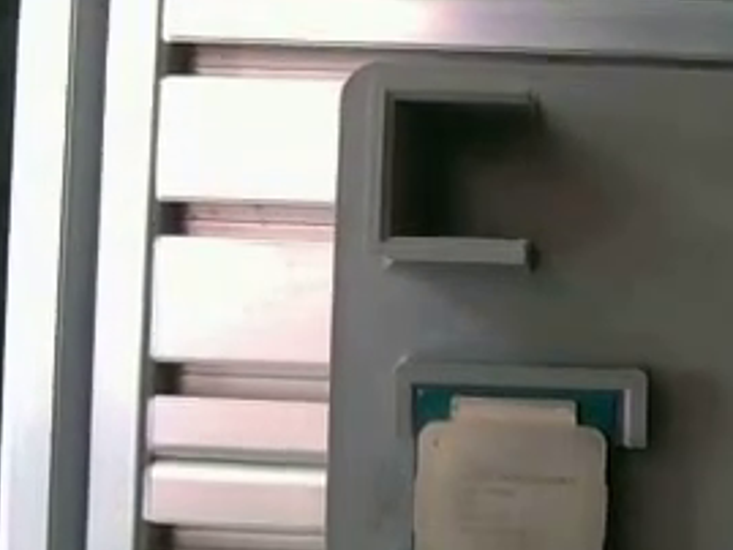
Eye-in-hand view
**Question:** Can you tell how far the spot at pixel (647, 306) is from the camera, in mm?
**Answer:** ~251 mm

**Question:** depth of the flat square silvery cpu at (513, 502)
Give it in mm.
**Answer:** ~243 mm

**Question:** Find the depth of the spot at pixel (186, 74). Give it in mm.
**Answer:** ~281 mm

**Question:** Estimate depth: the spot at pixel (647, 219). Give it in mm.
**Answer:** ~251 mm

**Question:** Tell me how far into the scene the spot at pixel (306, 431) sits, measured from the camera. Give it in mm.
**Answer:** ~275 mm

